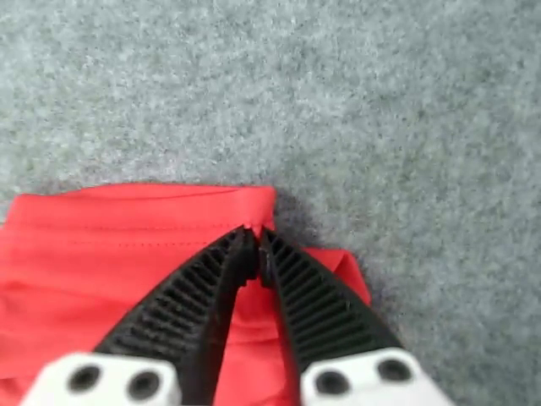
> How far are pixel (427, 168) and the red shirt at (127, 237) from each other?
approx 10.6 cm
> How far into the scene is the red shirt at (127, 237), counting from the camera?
It's about 13.6 cm away.
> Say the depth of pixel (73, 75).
About 14.2 cm.
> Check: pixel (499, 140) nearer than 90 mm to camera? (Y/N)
N
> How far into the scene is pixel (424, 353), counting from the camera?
It's 13.3 cm away.
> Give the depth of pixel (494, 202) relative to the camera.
Its depth is about 12.8 cm.
